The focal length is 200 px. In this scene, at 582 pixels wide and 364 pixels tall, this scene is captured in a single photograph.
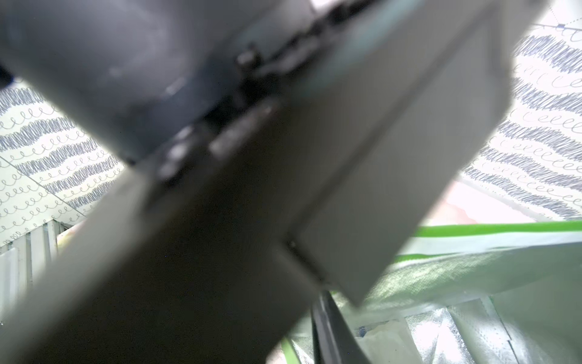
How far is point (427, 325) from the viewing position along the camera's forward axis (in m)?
0.29

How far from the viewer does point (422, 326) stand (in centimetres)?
29.6

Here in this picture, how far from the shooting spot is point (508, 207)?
16.03 inches

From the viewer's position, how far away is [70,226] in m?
0.48

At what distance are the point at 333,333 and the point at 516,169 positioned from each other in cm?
55.5

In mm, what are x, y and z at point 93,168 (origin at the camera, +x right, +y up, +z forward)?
(-454, 19, 474)

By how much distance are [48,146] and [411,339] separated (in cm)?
72.1

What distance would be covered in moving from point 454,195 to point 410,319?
0.27 metres

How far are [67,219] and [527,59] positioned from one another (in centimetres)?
95.8

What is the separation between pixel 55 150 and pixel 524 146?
91.6 cm

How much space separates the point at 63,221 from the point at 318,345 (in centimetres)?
69.1

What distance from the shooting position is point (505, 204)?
1.345 ft

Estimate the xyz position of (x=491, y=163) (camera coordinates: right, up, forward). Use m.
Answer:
(0.426, 0.027, 0.425)

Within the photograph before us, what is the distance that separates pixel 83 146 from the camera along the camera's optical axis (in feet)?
1.45

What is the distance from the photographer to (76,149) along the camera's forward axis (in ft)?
1.43

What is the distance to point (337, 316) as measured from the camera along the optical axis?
0.07 metres

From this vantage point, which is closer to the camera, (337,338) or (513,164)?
(337,338)

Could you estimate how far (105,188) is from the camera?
0.51 metres

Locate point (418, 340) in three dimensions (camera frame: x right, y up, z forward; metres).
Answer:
(0.183, -0.213, 0.286)
